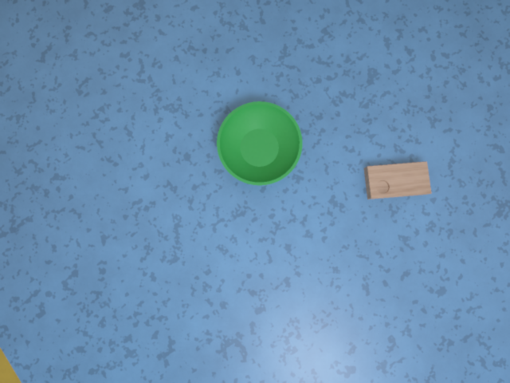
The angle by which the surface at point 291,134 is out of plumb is 43 degrees.
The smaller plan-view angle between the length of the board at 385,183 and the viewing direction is 90 degrees.
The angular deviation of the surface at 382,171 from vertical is 90 degrees.
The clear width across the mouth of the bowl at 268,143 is 4.0in.
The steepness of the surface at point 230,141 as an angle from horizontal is 42 degrees.
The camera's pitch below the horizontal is 84 degrees.
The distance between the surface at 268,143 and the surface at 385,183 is 6.5in.
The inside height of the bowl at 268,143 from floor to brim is 1.0in.
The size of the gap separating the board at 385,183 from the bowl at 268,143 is 3.6in.
